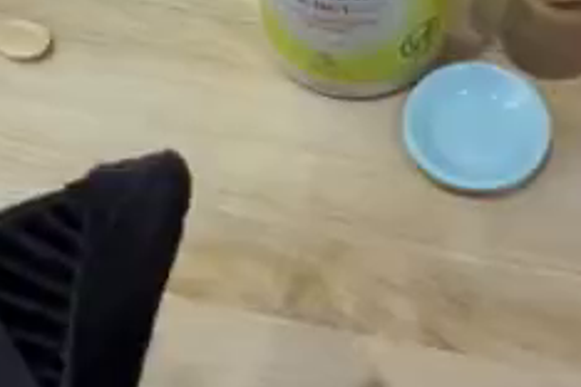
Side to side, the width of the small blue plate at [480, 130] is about 78 mm.
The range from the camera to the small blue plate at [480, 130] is 491 mm.
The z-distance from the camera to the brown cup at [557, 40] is 489 mm.
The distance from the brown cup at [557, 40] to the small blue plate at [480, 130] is 64 mm.
